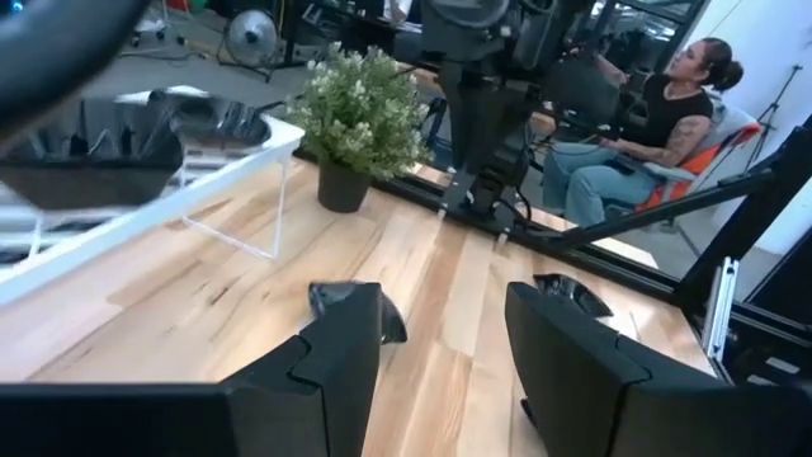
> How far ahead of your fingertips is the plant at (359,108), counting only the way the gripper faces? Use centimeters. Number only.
42.0
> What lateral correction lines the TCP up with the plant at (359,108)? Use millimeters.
left 71
